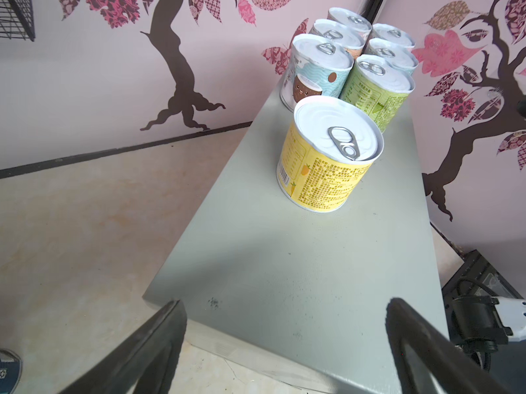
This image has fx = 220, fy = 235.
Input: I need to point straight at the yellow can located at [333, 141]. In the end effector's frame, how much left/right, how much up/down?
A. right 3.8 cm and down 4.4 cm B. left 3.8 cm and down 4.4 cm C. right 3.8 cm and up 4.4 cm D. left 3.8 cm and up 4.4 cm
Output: C
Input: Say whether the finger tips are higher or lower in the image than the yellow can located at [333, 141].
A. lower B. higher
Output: A
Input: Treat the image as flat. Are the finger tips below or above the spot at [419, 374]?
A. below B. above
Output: B
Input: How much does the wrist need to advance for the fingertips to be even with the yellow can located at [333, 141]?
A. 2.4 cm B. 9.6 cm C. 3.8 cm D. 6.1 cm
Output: B
